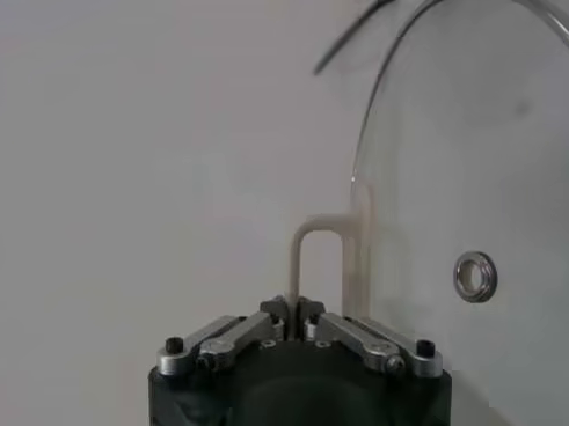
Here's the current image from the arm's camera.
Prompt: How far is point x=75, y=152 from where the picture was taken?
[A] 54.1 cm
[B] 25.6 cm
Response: A

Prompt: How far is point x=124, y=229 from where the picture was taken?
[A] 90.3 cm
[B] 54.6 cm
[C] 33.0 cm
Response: B

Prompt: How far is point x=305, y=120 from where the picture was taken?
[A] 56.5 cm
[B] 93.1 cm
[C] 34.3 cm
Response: A

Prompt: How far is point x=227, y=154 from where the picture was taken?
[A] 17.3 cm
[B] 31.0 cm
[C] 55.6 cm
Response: C

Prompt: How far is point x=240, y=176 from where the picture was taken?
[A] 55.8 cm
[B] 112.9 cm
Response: A

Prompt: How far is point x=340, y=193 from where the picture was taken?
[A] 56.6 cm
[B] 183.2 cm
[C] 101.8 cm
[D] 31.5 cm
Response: A

